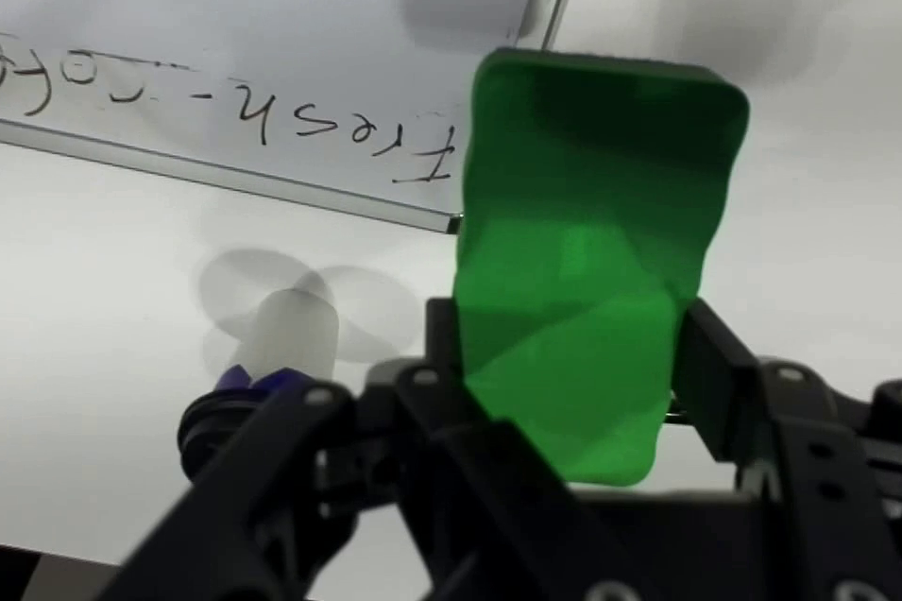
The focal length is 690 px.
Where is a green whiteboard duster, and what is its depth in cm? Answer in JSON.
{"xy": [607, 136], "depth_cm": 14.0}
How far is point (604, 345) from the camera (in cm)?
15.7
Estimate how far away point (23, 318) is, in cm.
44.5
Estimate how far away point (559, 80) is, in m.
0.137
